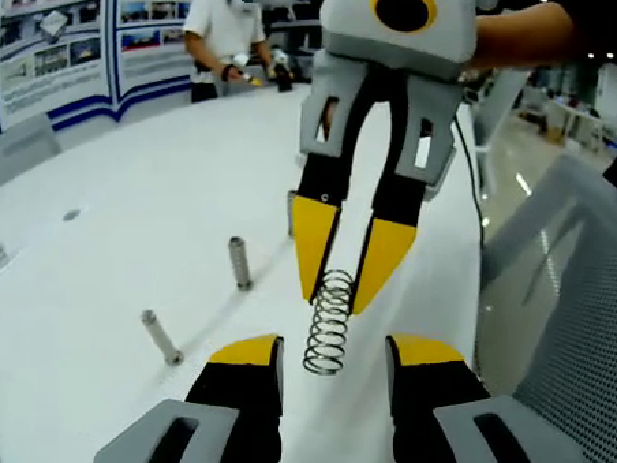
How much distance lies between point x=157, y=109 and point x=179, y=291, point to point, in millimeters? 2414
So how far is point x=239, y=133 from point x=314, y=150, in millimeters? 672
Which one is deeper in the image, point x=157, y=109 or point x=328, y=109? point x=157, y=109
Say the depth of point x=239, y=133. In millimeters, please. 735
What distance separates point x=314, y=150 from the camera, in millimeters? 132
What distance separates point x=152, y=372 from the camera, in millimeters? 198
